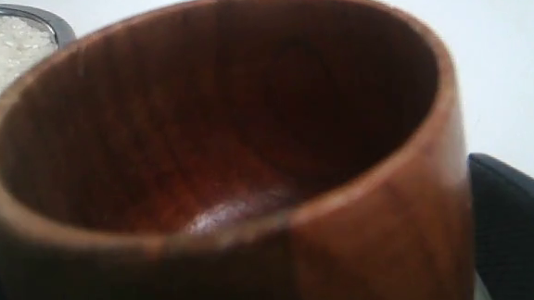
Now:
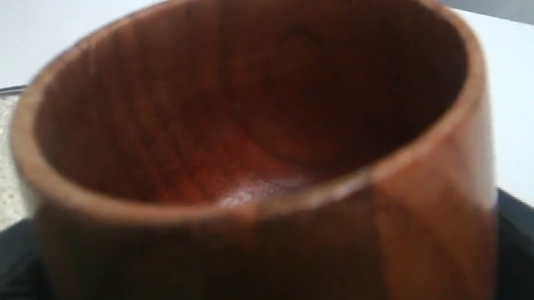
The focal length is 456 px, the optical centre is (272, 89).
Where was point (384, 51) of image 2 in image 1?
moved
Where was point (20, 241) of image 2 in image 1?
on the gripper
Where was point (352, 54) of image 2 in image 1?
moved
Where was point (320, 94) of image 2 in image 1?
moved
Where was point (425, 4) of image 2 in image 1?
moved
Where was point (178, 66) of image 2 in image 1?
moved
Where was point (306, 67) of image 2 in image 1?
moved
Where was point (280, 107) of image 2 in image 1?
moved
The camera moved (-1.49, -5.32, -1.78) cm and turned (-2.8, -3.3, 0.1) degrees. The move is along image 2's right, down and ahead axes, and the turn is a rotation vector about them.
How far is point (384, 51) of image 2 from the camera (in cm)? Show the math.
Same point in image 1: it moved, so can't triangulate
Depth by eye ~ 9.8 cm
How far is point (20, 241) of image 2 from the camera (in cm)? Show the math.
Same point in image 1: it moves with the camera, so can't triangulate
Depth by eye ~ 7.5 cm
